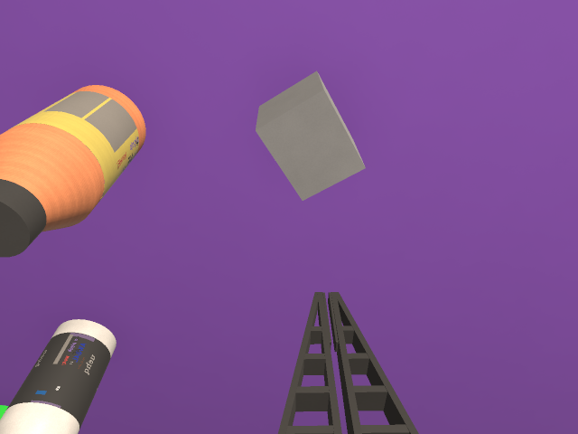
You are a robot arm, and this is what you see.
Should the TCP slide left or right to align with point [388, 179]? Right.
Could you tell me how far to the left or right the bottle near [61, 382] is from the fingers? 0.190 m to the left.
Lateral shift needed to align the end effector with the bottle near [64, 163]? 0.111 m to the left.
Distance the end effector must still advance to come level with the block? 0.114 m.
I need the distance from the fingertips to point [107, 173]. 0.139 m.
Point [15, 193], left of the hand or right of it? Left.
